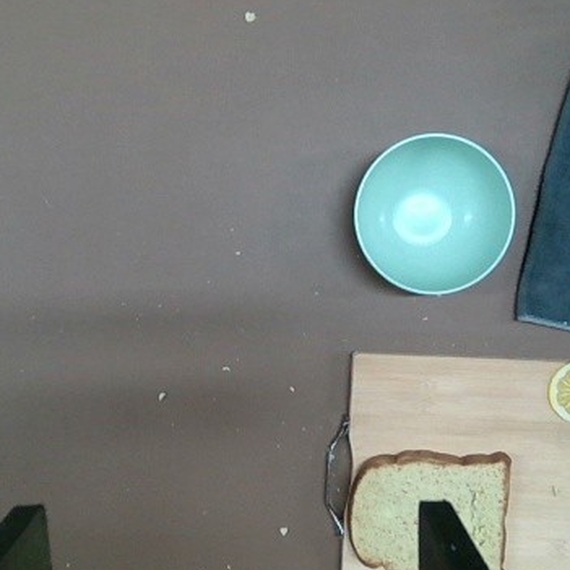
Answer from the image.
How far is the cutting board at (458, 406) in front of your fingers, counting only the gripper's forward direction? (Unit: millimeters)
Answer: 393
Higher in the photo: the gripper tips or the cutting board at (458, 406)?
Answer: The cutting board at (458, 406)
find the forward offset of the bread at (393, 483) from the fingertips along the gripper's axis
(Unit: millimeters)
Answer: 372
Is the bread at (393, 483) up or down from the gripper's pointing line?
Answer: down
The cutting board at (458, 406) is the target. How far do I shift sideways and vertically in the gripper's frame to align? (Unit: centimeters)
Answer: 17.9 to the right, 9.8 down
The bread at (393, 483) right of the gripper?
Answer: Yes
